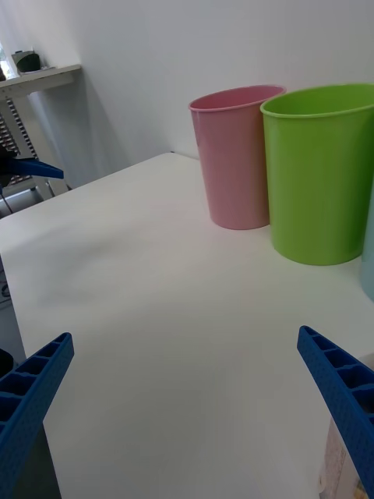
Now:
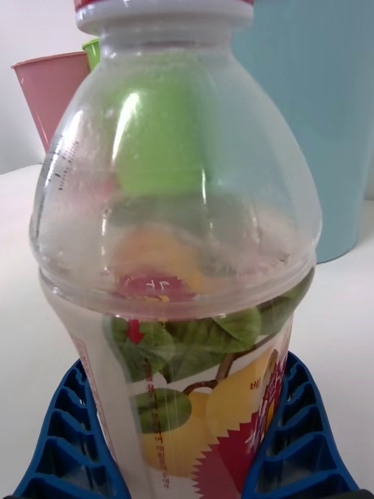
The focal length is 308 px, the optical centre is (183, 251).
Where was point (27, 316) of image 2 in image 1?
[204, 325]
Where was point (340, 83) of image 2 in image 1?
out of view
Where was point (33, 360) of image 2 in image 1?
[218, 365]
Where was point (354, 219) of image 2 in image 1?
out of view
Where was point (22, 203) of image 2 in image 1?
[169, 201]
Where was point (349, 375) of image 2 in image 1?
out of view
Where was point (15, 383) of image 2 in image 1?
[210, 380]
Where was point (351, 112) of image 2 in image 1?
out of view
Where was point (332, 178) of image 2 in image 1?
out of view
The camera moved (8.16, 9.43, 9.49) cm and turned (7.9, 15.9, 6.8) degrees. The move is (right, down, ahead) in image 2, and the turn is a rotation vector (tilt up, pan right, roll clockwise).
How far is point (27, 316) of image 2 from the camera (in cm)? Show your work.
Same point in image 1: (204, 325)
Lens distortion: small
With the camera's turn undone = (204, 325) rotated by (-7.9, -15.9, -6.8) degrees = (129, 376)
Shift in x = 129 - 27 = 102 px
Pixels from centre = 129 - 183 = -54 px
Depth = (focal length × move right - pixels from centre × move ahead) / shift = (308 × 8.16 - (-54) × 9.49) / 102 = (2513.28 - (-512.46)) / 102 = 3025.74 / 102 = 29.7 cm
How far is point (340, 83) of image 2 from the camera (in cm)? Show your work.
Same point in image 1: out of view, so can't triangulate
Estimated depth ≈ 21.9 cm
